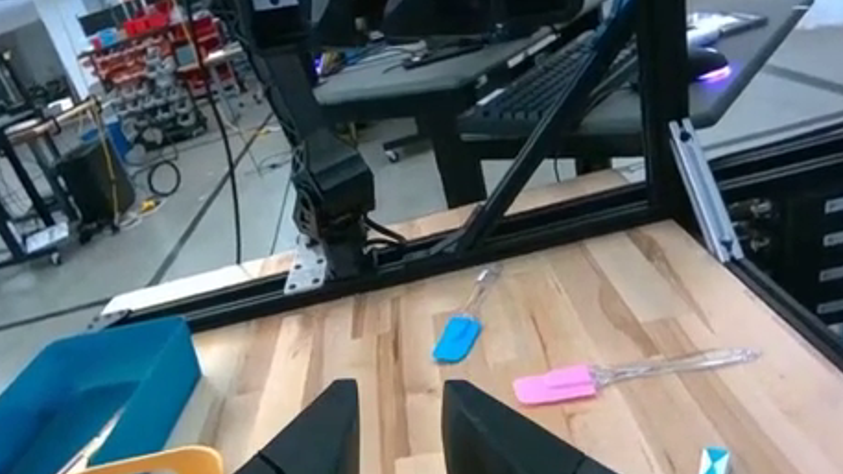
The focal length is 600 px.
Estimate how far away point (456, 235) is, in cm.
68.3
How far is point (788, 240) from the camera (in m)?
0.640
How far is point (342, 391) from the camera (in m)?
0.100
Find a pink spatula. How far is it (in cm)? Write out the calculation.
Position in the image: (569, 384)
Edges: (515, 392), (757, 352)
Size in the image = √((757 - 515)² + (392 - 352)²) = 245 px
Actual size ≈ 18.0 cm
Distance from the camera = focal length · actual size / size in the image = 600 · 18.0 / 245 = 44.1 cm
